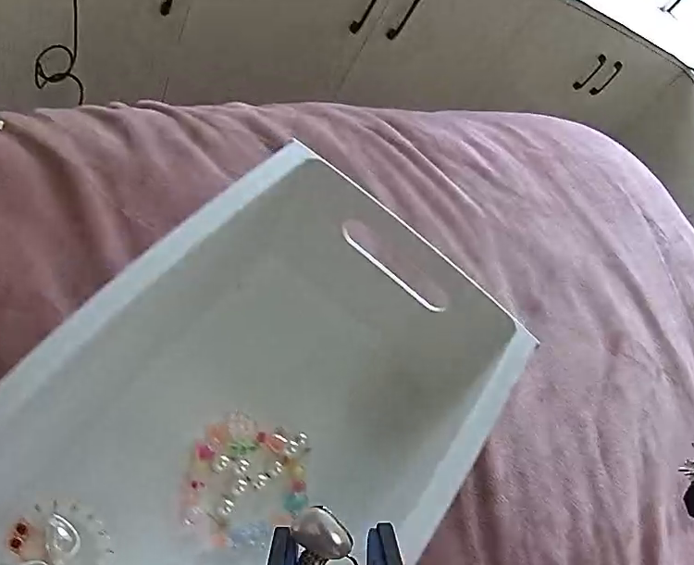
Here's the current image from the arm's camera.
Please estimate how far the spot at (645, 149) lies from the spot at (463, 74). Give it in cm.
About 77.0 cm.

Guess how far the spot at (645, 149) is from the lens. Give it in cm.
About 157.5 cm.

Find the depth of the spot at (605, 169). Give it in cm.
About 67.1 cm.

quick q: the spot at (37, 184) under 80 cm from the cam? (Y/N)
Y.

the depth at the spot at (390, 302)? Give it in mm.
About 365 mm.

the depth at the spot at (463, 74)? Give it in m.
About 1.185 m.

